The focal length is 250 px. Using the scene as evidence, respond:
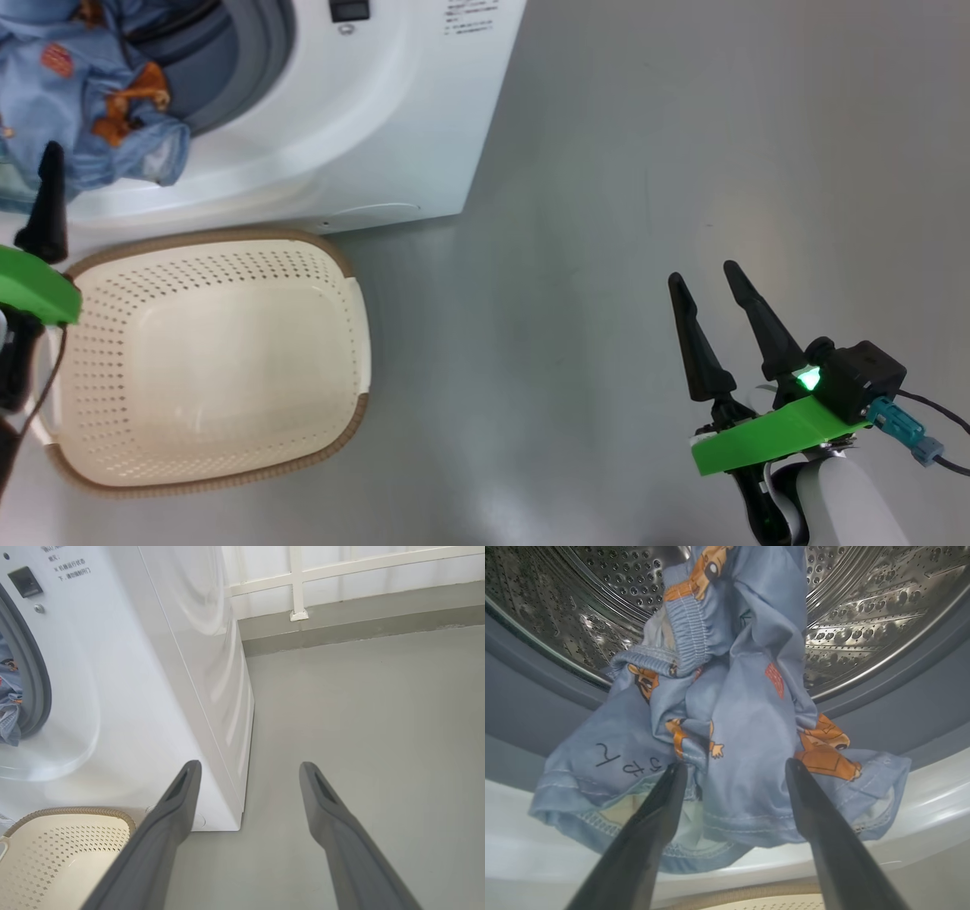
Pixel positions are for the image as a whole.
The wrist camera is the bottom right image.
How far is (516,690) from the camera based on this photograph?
10.9cm

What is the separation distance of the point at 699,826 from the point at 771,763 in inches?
1.86

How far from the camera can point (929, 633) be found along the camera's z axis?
0.491ft

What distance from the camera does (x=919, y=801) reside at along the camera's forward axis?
0.184 metres

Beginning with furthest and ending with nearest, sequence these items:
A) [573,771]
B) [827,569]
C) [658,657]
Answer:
1. [827,569]
2. [658,657]
3. [573,771]

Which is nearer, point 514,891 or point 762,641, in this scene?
point 762,641

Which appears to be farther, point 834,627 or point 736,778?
point 834,627

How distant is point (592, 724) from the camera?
0.123 metres

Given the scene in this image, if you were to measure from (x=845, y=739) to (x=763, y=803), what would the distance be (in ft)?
0.261

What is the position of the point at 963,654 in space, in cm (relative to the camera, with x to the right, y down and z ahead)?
(13.7, -4.2, 13.0)

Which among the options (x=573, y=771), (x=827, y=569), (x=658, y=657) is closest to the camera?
(x=573, y=771)

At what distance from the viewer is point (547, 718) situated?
0.380 feet

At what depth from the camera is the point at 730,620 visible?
0.127 m

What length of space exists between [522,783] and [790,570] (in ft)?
0.496

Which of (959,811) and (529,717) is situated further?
(959,811)

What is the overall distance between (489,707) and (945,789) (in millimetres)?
274

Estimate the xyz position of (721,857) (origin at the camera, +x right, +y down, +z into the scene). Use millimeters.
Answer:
(-3, 67, 128)

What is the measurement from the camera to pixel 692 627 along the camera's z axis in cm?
11.9

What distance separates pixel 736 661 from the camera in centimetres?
12.3

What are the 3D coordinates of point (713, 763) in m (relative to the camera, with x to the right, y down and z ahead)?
(-0.006, 0.015, 0.109)

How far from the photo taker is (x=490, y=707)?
0.317 ft

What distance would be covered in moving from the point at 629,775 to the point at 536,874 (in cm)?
10.4

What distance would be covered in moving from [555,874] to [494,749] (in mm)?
108
